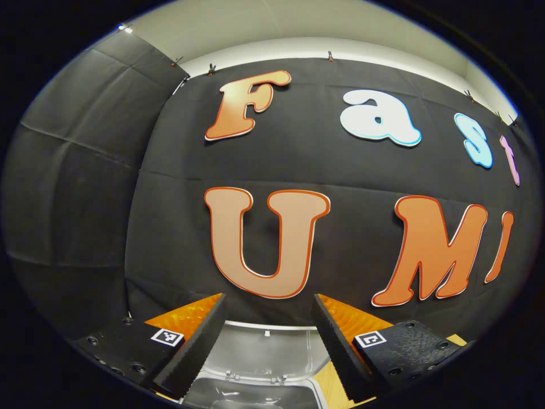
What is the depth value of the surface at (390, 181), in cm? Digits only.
37.9

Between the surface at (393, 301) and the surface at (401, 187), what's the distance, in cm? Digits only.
34.1

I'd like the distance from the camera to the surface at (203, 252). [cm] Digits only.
50.9

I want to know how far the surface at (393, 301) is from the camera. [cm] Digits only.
34.0

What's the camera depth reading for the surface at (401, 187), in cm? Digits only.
36.9

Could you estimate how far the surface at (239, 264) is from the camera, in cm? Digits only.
47.8

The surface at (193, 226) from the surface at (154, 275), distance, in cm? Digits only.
26.0

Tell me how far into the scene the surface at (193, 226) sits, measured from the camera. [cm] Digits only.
52.2

